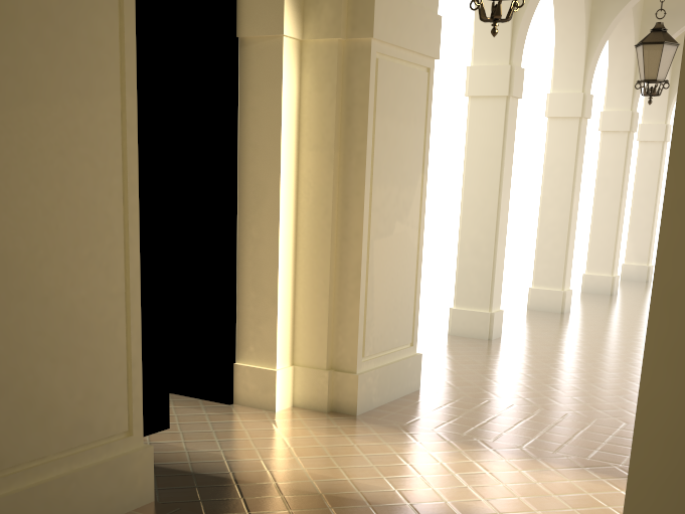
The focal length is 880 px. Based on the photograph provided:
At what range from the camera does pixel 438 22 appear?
31.7 ft

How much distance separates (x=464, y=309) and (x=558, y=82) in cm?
534

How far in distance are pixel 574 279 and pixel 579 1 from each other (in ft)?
29.7

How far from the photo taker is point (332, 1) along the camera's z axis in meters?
8.58

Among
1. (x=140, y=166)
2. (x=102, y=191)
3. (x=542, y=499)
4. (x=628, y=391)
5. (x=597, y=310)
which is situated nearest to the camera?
(x=102, y=191)

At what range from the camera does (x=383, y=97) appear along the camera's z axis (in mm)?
8841

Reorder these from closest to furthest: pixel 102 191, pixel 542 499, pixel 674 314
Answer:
pixel 674 314 → pixel 102 191 → pixel 542 499

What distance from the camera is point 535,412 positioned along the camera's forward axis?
9195mm

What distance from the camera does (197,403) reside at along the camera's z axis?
902cm

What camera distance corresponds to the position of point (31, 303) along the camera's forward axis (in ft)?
17.2

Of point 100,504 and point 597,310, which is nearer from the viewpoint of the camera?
point 100,504

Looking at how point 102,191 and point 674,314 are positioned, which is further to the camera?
point 102,191

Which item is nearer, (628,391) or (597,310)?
(628,391)

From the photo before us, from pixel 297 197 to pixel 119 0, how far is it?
11.2 feet

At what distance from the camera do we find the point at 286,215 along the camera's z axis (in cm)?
879

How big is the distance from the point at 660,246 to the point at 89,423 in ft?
13.1

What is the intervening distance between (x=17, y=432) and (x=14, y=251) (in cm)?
106

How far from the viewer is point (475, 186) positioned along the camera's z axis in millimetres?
13628

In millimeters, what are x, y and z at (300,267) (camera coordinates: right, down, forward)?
(-424, 108, 8966)

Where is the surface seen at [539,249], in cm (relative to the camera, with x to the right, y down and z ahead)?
(377, -12, 1709)

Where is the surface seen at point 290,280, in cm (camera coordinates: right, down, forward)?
(-52, 24, 893)

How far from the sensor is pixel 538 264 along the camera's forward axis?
17107 millimetres

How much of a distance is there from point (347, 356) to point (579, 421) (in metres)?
2.49
